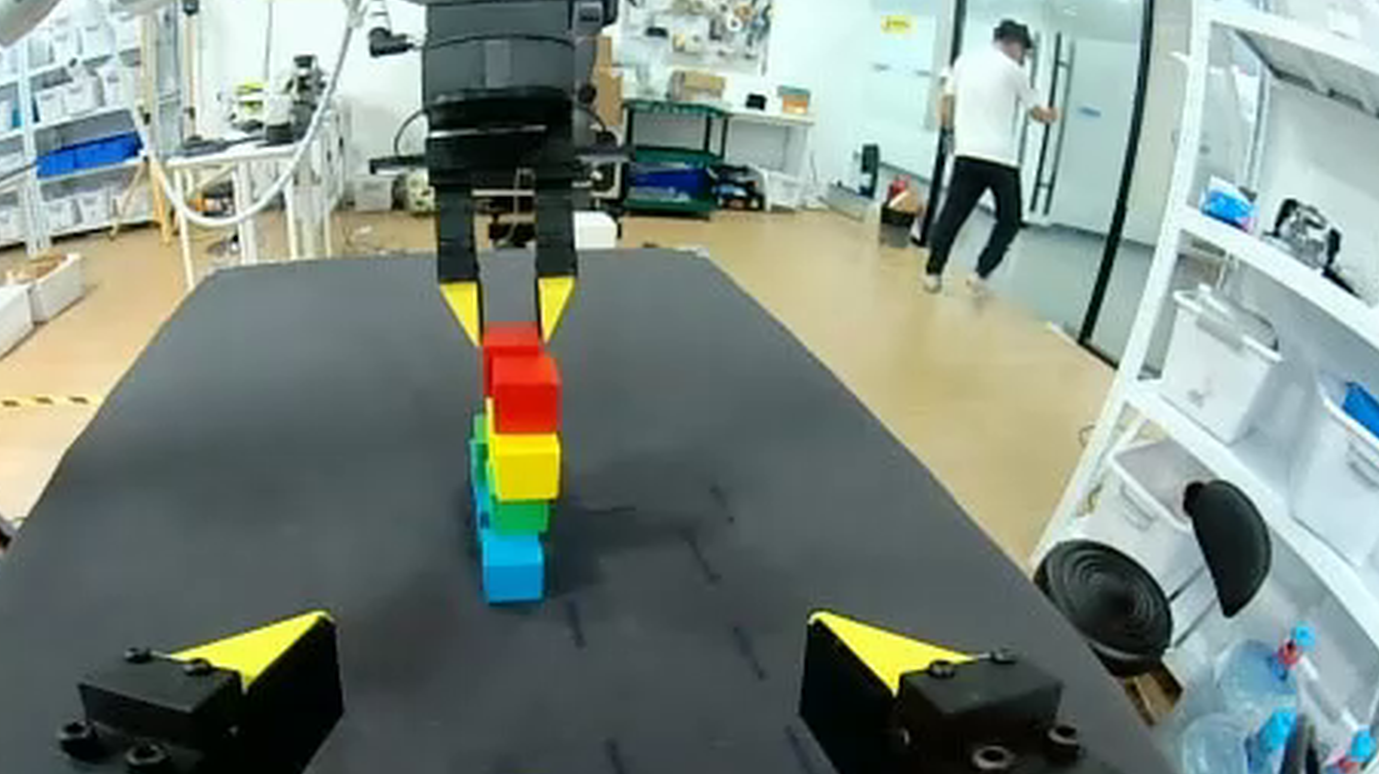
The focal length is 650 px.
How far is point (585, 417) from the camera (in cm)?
50.0
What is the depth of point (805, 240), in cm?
380.1
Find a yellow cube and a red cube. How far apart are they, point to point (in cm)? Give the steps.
Yellow cube: pixel (524, 463), depth ≈ 30.8 cm
Red cube: pixel (524, 390), depth ≈ 30.2 cm
Gap across the image ≈ 3.5 cm
Depth gap = 30.8 − 30.2 = 0.6 cm
Straight-line distance = √(gap across the image² + depth gap²) = √(3.5² + 0.6²) = 3.6 cm
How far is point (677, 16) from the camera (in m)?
3.907
